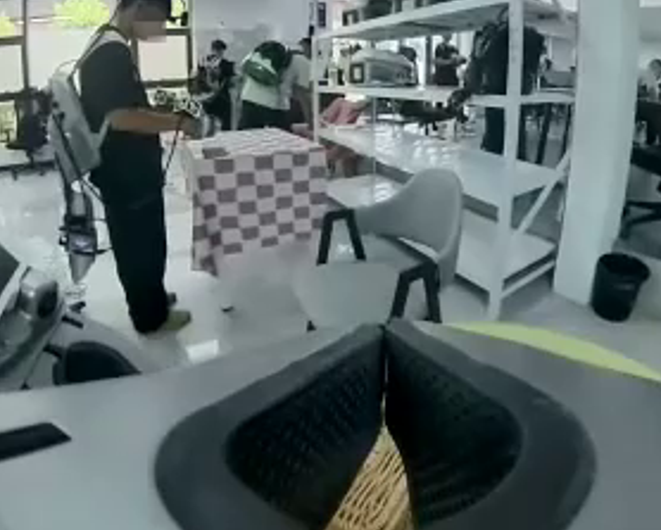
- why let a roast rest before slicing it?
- Resting lets the juices settle back into the meat so fewer run out when you cut it.
- Need depth of the checkered table seen at (260, 188) from the camera. Answer in a sentence.
- The distance from the camera to the checkered table seen at (260, 188) is 1.64 metres.
- the depth at the surface at (548, 303)? Answer in a sentence.
- The distance between the lens and the surface at (548, 303) is 1.69 metres.
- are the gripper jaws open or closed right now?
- Tips together, looks closed
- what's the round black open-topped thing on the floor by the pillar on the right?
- a trash bin
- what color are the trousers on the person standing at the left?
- The trousers are black.
- Is the surface at (150, 67) more than 2 metres from where the picture was taken? Write 1 for yes and 0 for no.
- 1
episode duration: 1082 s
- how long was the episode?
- 1082 s
